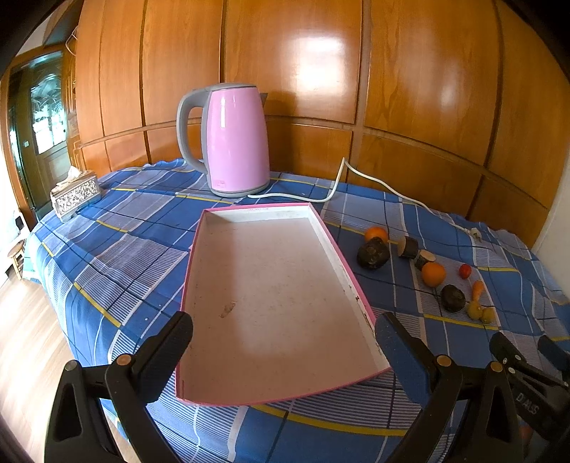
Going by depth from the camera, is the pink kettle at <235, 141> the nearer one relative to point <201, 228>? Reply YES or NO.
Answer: NO
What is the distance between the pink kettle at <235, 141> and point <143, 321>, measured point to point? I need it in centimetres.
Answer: The direct distance between the pink kettle at <235, 141> and point <143, 321> works out to 35.3 cm.
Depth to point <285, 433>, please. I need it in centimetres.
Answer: Seen from the camera, point <285, 433> lies at a depth of 13.6 cm.
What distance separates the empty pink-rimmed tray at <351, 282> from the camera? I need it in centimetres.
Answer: The camera sees the empty pink-rimmed tray at <351, 282> at a depth of 24.4 cm.
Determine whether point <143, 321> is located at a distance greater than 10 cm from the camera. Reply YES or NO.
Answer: YES
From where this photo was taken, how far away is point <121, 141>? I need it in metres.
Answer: Point <121, 141> lies at roughly 0.700 m from the camera.
